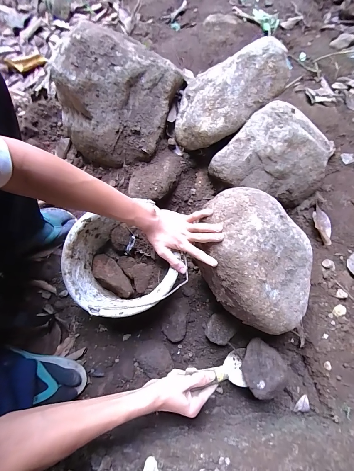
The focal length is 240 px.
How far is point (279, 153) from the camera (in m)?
0.500
